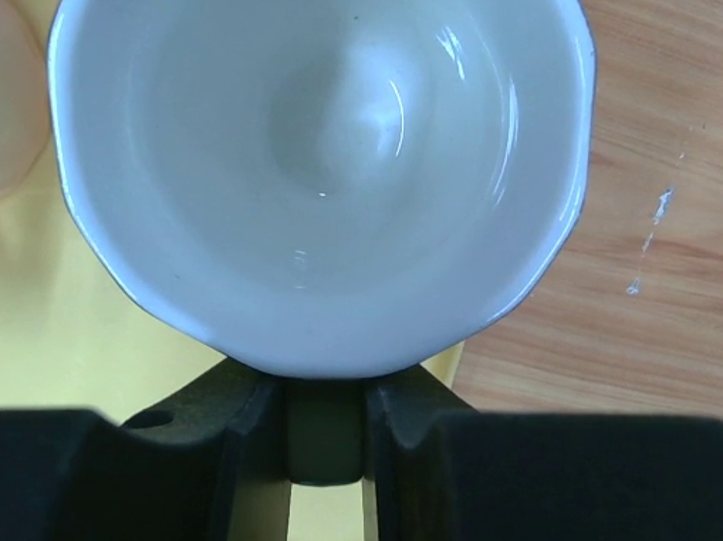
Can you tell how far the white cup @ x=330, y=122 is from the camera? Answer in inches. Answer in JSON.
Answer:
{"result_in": 4.5}
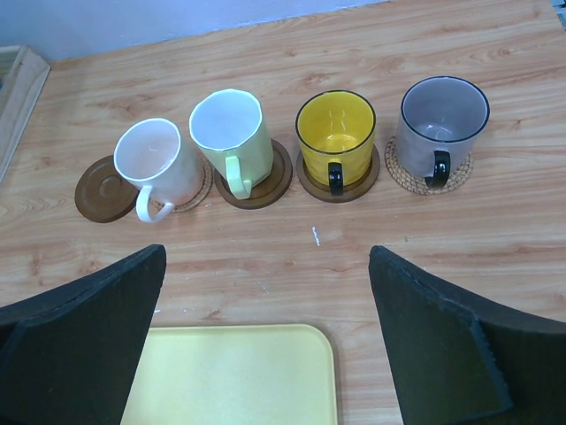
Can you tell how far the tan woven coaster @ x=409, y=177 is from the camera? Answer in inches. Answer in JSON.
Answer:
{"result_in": 17.1}
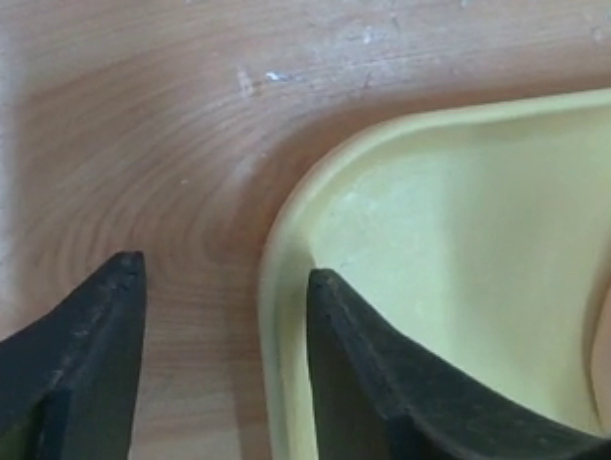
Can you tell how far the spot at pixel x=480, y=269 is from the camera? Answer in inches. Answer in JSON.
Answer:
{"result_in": 6.4}
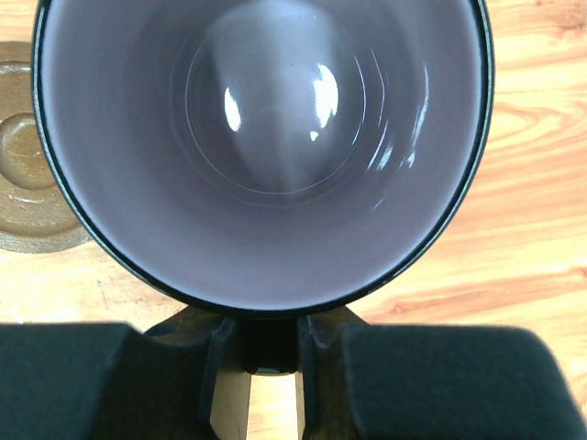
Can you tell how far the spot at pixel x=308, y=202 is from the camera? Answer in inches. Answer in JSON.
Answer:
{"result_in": 4.7}
